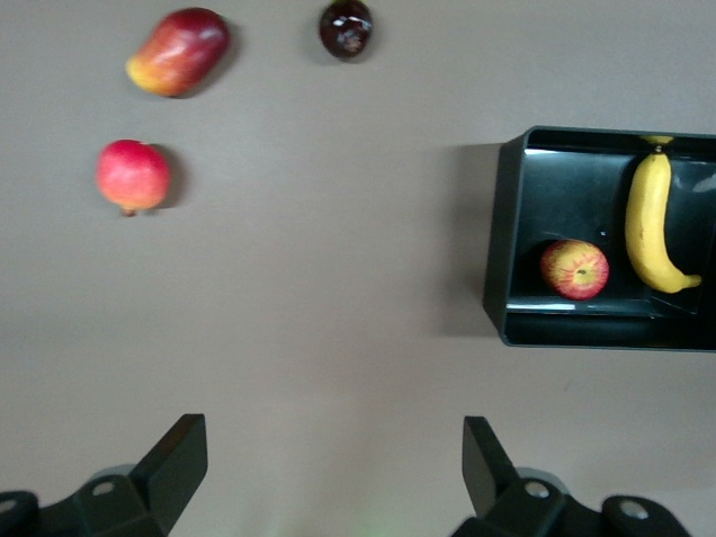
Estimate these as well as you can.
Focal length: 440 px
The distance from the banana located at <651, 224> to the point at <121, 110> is 66 cm.
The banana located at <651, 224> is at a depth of 53 cm.
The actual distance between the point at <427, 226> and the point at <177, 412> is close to 44 cm.
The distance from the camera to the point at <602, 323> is 57 cm.
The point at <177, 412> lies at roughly 62 cm from the camera.
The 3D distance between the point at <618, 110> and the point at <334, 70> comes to 36 cm.
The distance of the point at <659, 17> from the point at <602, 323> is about 38 cm.
